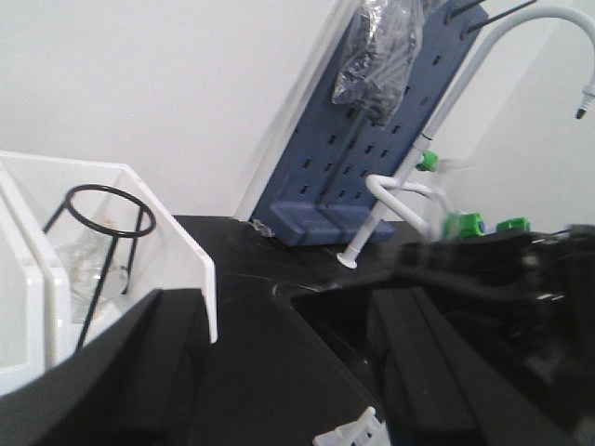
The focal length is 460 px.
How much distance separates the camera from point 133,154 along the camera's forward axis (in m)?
0.621

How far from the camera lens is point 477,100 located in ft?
3.996

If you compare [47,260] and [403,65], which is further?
[403,65]

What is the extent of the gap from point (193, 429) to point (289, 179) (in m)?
0.496

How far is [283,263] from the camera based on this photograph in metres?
0.773

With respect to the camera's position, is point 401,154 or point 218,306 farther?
point 401,154

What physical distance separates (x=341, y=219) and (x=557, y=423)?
2.442 feet

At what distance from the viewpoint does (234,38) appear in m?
0.617

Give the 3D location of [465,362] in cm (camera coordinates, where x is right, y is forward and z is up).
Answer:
(3.5, 8.9, -3.1)

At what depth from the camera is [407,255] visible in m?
0.291

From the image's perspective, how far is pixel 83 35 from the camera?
490mm

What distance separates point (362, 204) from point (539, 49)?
0.700 metres

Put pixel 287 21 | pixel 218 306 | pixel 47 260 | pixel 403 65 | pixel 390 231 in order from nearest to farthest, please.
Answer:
pixel 47 260
pixel 218 306
pixel 287 21
pixel 403 65
pixel 390 231

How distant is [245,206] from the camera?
83.2cm

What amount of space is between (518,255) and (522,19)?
0.594 m

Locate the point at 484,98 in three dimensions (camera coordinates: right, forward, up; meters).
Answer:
(0.534, 1.239, 0.281)

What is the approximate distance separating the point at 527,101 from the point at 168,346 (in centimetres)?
141.1

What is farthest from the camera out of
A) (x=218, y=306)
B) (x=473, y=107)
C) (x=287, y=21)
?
(x=473, y=107)

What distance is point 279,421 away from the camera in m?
0.470

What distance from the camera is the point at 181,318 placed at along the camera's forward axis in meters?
0.099

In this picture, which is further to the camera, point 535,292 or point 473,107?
point 473,107

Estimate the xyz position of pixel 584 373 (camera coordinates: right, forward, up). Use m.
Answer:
(0.136, 0.209, -0.077)

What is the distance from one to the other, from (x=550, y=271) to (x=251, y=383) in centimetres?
35.4
